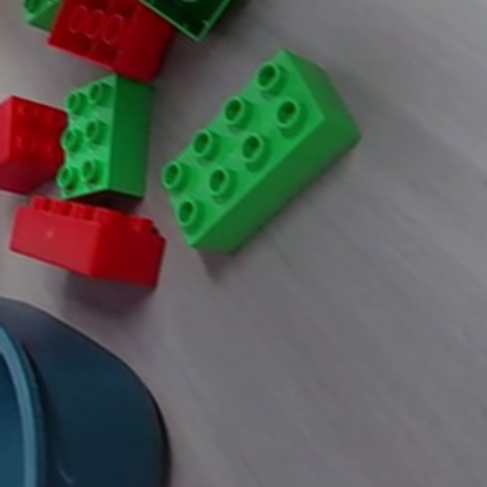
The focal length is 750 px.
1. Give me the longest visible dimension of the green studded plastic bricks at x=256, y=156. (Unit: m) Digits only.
0.068
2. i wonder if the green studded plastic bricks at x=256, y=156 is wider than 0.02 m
yes
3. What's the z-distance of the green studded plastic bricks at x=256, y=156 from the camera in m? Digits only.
0.223
